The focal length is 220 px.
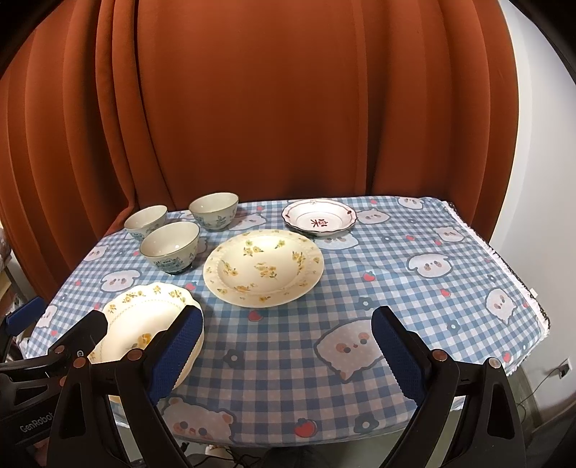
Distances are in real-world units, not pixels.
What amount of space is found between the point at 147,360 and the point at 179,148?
2.033 feet

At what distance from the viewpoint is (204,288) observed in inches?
14.54

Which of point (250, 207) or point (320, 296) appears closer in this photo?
point (320, 296)

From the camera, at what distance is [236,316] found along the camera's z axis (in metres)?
0.319

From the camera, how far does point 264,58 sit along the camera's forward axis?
1.319 feet

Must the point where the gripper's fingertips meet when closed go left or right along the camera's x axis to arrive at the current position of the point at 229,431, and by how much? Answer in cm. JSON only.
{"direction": "left", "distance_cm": 6.5}

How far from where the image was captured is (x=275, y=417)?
19.4 cm

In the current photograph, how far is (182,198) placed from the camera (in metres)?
0.633

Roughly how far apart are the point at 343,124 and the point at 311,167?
0.157m

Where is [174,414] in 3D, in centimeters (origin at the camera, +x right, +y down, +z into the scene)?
(-13.5, 20.3, 18.5)

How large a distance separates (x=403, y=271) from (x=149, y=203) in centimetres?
73.4

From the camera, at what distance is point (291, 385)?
8.99 inches

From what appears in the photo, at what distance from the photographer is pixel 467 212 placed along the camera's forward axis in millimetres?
551

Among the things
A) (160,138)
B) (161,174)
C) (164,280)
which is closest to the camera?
(164,280)

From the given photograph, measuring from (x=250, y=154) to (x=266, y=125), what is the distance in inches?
3.66

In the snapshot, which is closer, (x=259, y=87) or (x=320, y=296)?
(x=320, y=296)

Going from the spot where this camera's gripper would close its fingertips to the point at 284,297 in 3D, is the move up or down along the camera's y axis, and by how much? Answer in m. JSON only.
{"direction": "down", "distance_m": 0.035}

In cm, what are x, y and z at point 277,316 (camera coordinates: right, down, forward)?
(-1.3, 10.3, 31.9)

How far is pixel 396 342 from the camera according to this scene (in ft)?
0.260

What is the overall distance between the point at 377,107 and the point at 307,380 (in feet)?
2.169

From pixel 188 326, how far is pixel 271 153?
558mm

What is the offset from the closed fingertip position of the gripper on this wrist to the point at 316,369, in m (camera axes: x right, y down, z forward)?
(0.036, 0.117, 0.116)

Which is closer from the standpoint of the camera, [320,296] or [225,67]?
[320,296]

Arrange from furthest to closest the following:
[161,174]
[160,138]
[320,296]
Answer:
[161,174] > [160,138] > [320,296]

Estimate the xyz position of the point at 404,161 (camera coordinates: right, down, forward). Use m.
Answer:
(0.370, -0.269, 0.589)

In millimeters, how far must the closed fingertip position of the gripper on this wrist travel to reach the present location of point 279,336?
184

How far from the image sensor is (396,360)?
76 mm
